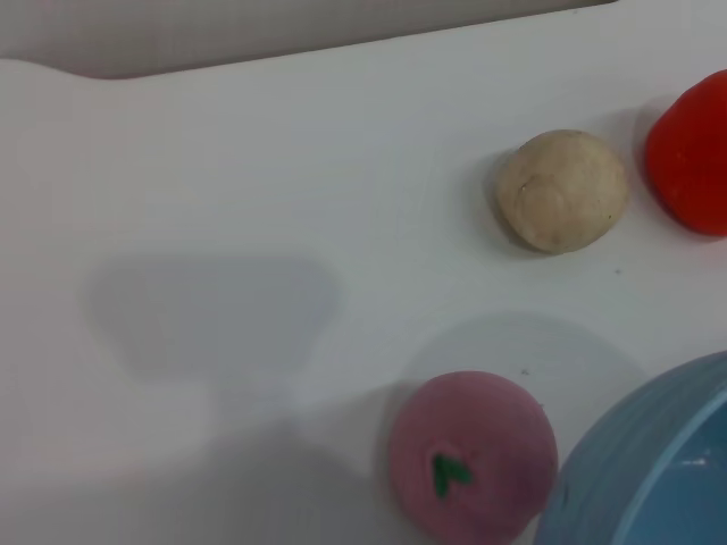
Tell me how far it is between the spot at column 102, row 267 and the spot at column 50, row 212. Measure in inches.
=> 1.4 inches
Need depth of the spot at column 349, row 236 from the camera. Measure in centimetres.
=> 32.4 centimetres
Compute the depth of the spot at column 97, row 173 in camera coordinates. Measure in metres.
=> 0.313 metres
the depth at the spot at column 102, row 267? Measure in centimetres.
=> 29.4 centimetres
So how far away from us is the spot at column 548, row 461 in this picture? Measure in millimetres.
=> 248 millimetres
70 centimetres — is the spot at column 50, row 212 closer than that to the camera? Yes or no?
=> yes
